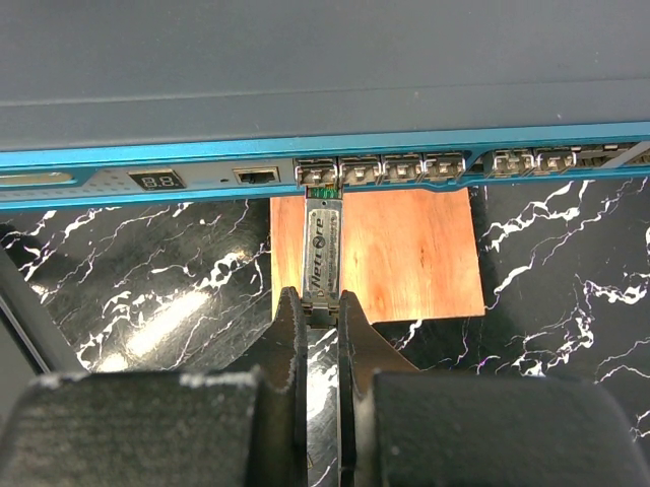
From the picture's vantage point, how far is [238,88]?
126mm

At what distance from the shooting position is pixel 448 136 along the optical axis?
0.124m

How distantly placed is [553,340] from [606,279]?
92 mm

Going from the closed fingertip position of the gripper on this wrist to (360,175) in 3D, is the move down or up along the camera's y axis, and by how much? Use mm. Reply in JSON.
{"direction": "up", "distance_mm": 43}

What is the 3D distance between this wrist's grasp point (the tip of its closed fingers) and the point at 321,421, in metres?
0.302

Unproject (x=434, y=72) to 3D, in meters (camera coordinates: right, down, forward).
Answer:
(0.034, -0.058, 0.130)

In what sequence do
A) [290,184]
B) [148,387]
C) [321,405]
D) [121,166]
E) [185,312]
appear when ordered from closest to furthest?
[148,387] → [121,166] → [290,184] → [321,405] → [185,312]

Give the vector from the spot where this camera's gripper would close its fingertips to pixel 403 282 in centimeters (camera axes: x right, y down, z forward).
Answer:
(8.1, 1.8, 27.4)

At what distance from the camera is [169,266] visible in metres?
0.448

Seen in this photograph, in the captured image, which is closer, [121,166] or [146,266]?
[121,166]

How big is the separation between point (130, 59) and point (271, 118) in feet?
0.166

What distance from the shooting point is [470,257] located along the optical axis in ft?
1.404

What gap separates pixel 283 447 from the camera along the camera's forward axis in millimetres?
60

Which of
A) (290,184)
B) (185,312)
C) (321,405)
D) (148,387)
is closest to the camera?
(148,387)

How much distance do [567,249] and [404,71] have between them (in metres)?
0.394

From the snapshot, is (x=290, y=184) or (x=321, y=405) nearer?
(x=290, y=184)

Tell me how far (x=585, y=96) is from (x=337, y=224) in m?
0.092

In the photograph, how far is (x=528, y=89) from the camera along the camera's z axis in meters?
0.129

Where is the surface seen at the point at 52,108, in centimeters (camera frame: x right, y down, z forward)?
(-8.6, -4.3, 12.2)

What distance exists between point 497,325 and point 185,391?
0.438 m

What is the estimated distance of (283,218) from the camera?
444 millimetres

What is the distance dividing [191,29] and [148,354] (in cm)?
38.1

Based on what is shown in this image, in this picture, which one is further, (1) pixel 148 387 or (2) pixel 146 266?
(2) pixel 146 266

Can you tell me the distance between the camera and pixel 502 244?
0.441m

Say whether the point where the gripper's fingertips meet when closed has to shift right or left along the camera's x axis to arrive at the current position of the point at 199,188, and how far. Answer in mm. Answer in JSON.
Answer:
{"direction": "left", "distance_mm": 48}

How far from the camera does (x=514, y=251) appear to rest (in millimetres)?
438

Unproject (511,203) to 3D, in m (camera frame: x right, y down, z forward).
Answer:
(0.207, -0.051, 0.450)
